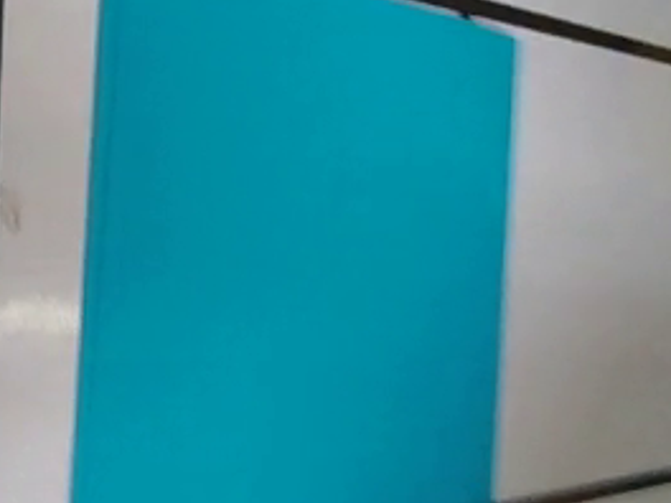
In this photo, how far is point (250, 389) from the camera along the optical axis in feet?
0.540

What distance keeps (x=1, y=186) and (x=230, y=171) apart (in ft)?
0.132

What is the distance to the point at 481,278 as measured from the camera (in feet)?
0.677

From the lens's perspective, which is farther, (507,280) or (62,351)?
(507,280)

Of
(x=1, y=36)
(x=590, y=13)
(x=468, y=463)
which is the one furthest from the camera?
(x=590, y=13)

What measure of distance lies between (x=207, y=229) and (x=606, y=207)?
11.2 centimetres

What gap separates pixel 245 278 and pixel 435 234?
0.155 ft

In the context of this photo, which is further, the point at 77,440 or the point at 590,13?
the point at 590,13

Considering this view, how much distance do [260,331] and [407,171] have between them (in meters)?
0.045

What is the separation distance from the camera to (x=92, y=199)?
0.142 m

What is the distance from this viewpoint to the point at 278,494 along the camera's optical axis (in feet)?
0.556

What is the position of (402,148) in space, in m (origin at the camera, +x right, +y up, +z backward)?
(0.012, 0.019, -0.189)

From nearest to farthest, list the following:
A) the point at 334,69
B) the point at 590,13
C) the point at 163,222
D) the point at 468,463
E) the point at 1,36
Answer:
the point at 1,36
the point at 163,222
the point at 334,69
the point at 468,463
the point at 590,13

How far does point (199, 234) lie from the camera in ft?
0.513

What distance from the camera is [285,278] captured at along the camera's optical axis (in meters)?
0.169

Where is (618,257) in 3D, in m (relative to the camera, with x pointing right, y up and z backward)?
(0.063, -0.001, -0.241)

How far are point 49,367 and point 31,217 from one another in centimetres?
2.1

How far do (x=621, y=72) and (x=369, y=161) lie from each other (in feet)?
0.281

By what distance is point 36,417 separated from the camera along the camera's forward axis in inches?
5.40

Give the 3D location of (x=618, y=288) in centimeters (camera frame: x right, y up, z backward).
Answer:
(6.3, -0.8, -24.1)

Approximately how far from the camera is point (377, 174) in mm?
184

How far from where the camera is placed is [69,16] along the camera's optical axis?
13.8 cm

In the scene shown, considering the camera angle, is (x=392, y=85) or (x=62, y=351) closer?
(x=62, y=351)
